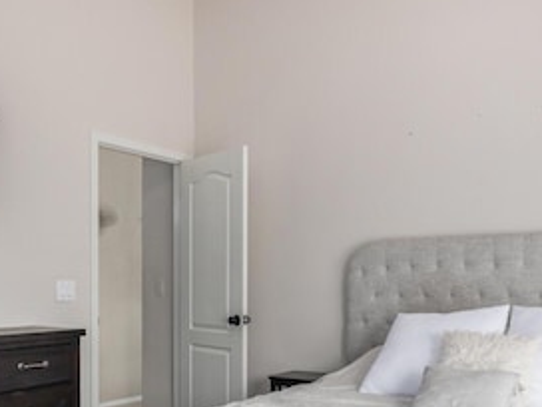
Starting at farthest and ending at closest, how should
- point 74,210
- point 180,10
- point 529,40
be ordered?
point 180,10 > point 74,210 > point 529,40

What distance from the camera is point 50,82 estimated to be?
387 centimetres

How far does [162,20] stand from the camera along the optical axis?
4599 mm

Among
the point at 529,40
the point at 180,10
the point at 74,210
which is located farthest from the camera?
the point at 180,10

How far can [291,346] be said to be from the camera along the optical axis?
4.04 m

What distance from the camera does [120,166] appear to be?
6236mm

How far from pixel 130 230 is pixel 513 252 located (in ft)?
13.3

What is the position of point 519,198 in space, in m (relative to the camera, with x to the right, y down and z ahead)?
(1.29, -0.02, 3.25)

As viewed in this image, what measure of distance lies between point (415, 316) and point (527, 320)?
0.56 metres

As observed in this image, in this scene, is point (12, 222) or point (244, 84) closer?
point (12, 222)

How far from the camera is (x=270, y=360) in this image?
414cm

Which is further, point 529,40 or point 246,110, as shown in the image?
point 246,110

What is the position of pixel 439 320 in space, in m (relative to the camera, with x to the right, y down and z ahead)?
(0.81, 0.56, 2.97)

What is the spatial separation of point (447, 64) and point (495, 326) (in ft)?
5.04

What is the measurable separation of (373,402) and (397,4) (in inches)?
92.0

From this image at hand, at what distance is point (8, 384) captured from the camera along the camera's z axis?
9.87ft

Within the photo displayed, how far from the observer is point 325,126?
4.04m

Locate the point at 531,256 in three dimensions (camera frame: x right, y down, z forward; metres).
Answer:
(1.30, 0.26, 3.08)

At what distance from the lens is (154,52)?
452cm

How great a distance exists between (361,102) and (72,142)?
1.73 meters

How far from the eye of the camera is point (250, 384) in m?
4.22

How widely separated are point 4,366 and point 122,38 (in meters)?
2.23

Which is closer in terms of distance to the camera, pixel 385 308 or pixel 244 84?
pixel 385 308
